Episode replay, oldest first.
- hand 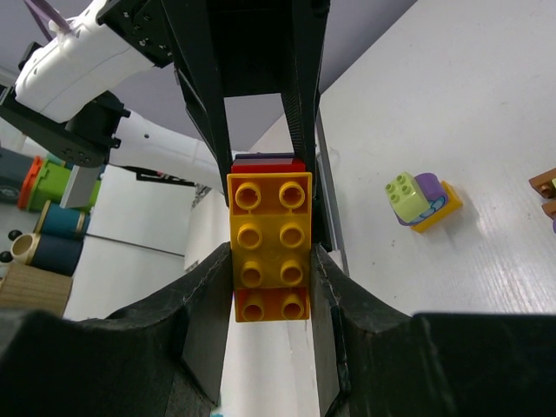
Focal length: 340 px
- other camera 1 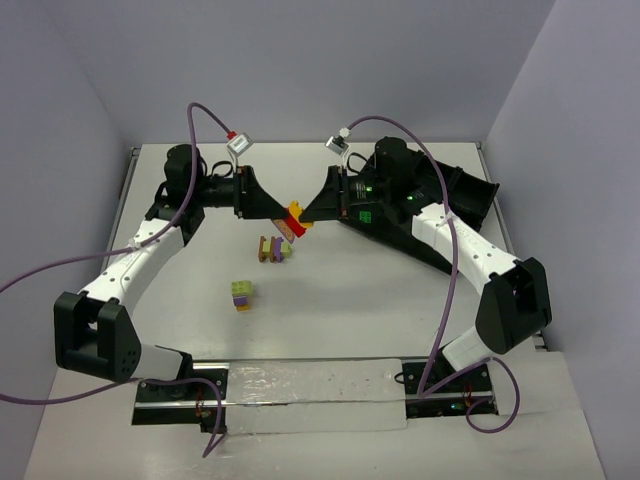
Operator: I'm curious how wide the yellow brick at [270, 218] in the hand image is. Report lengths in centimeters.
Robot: 3.1cm
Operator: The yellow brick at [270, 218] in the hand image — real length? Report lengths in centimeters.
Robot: 4.6cm
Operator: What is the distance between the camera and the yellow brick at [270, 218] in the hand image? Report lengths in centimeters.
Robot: 13.1cm
